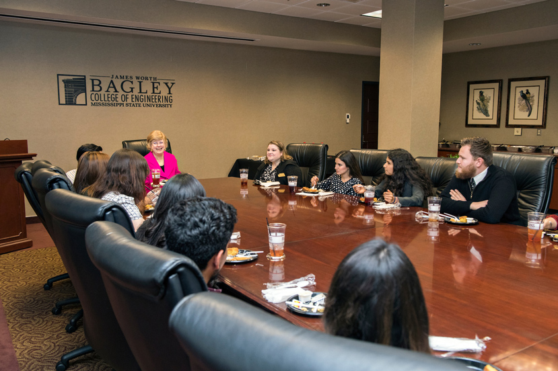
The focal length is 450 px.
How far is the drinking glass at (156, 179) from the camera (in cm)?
403.1
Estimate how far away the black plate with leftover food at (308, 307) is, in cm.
145.3
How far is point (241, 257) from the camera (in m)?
1.997
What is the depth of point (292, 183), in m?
3.838
